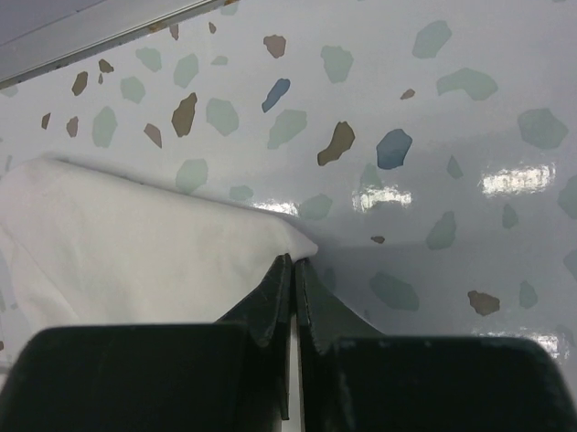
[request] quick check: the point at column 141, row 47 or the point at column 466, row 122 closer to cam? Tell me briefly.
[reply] Closer: the point at column 466, row 122
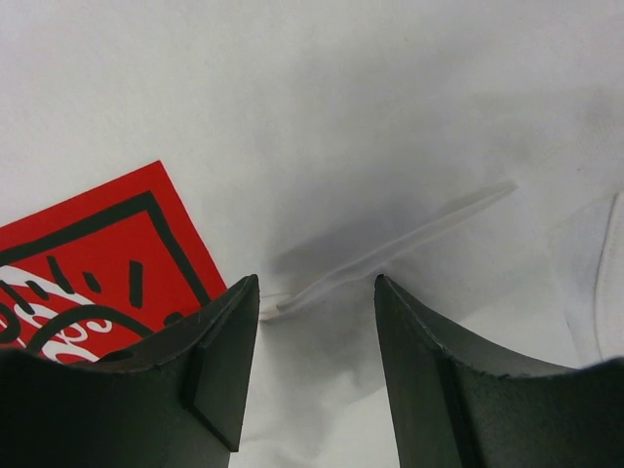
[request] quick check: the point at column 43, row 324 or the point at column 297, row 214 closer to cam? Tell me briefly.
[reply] Closer: the point at column 297, row 214
